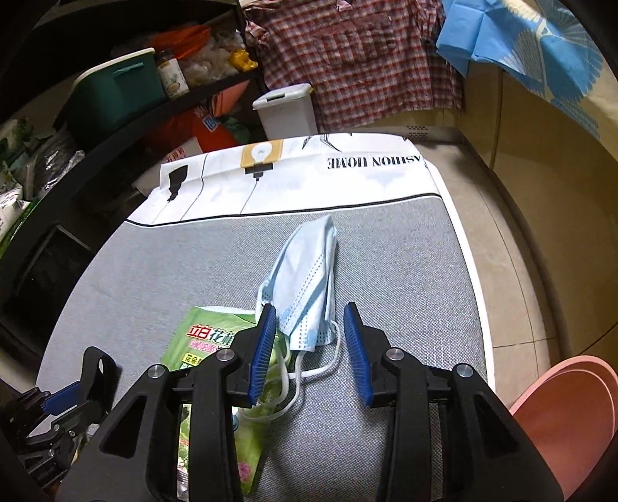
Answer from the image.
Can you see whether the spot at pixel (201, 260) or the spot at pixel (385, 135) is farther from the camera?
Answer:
spot at pixel (385, 135)
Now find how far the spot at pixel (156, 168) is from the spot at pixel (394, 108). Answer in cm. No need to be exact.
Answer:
88
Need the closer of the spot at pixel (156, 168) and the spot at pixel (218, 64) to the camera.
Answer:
spot at pixel (156, 168)
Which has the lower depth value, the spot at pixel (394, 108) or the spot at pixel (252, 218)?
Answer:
spot at pixel (252, 218)
